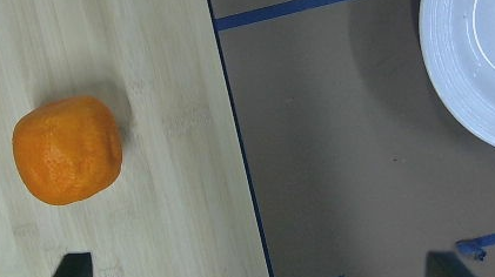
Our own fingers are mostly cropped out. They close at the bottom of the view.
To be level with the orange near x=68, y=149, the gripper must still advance 19.6cm.
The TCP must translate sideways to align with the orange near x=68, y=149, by 10.8cm to the left.
